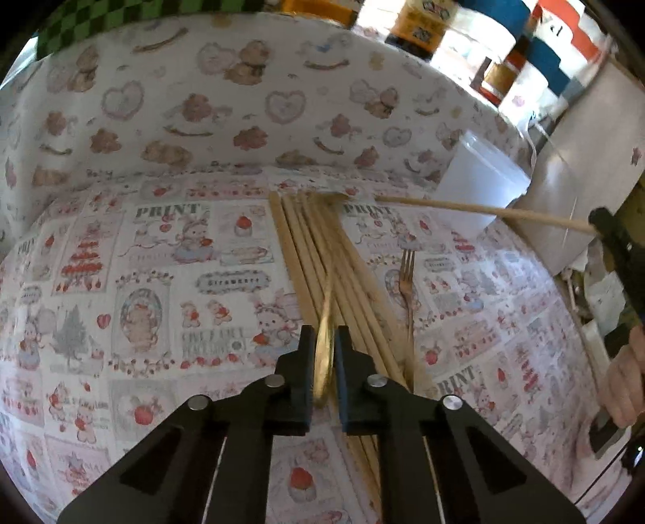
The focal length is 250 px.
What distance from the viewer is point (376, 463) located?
0.098 meters

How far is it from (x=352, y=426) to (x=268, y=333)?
0.078m

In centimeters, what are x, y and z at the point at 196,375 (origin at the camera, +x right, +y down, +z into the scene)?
(-6.3, 5.4, 10.6)

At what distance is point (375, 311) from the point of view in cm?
15.8

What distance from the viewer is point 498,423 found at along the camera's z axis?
128 mm

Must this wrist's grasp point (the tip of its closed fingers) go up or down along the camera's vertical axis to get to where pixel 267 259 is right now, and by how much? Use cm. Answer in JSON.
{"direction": "up", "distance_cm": 4.1}

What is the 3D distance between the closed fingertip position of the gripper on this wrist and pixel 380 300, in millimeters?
55

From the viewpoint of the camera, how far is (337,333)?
11.4 centimetres

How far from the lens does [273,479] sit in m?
0.085

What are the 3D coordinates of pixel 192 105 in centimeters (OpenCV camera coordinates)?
(-9.7, -12.4, 13.9)

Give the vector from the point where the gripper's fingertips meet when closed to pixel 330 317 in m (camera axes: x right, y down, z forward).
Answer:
(0.006, -0.007, 0.010)

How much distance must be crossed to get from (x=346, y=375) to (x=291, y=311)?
67mm

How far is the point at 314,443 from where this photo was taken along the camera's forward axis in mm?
102

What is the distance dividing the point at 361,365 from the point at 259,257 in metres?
0.100

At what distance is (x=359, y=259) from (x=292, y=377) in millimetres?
114

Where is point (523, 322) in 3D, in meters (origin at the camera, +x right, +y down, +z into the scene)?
(0.227, 0.060, 0.204)

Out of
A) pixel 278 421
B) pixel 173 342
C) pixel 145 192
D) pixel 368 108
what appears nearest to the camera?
pixel 278 421

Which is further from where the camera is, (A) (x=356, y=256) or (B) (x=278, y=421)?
(A) (x=356, y=256)

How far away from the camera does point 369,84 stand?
0.579 feet

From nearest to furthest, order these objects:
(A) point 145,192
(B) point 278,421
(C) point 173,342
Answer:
(B) point 278,421, (C) point 173,342, (A) point 145,192

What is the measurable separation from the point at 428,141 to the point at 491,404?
0.288 m

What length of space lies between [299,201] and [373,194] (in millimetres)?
86

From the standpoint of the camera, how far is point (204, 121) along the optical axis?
0.155 meters

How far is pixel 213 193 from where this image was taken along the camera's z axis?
0.182 metres

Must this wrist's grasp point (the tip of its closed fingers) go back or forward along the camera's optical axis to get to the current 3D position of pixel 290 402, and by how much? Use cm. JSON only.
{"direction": "back", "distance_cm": 5.9}

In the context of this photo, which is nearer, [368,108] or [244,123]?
[244,123]
